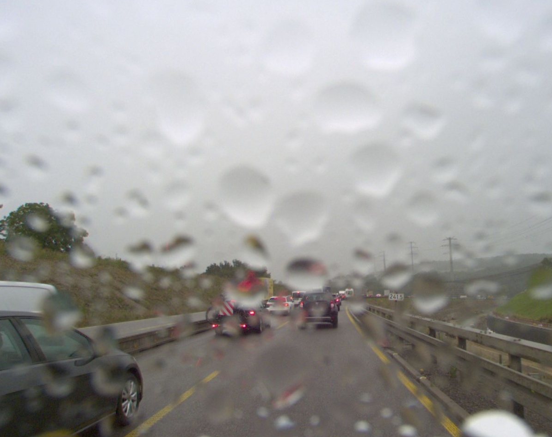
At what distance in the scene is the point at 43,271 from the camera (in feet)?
135

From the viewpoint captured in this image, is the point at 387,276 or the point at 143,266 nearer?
the point at 387,276

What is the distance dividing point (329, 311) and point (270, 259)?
4097 mm

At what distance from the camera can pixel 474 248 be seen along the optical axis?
15.0 metres

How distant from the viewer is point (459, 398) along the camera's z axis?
5515 mm

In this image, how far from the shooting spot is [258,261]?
1636 cm

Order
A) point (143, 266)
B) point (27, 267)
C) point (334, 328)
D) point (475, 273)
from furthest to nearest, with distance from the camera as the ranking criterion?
point (143, 266)
point (27, 267)
point (334, 328)
point (475, 273)

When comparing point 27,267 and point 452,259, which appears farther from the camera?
point 27,267

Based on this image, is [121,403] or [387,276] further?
[387,276]

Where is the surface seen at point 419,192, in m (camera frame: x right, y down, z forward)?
(5.04, -0.87, 15.51)

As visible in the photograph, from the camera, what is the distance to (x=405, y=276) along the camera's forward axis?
15.5 m

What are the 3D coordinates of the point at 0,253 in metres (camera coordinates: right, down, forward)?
(-23.16, 3.13, 40.10)

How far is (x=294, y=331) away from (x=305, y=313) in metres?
0.96

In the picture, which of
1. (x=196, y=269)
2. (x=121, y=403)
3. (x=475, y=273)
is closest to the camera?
(x=121, y=403)

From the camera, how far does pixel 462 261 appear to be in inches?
593

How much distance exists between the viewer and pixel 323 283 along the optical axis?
18.9m

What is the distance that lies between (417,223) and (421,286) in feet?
7.13

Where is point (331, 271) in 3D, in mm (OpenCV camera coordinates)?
(2439, 2220, 18916)

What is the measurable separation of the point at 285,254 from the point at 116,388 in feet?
38.0

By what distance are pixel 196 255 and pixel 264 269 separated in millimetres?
2476

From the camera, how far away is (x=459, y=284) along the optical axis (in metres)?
14.8

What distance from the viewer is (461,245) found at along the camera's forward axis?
1496 cm

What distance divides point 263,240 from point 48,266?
33772 mm
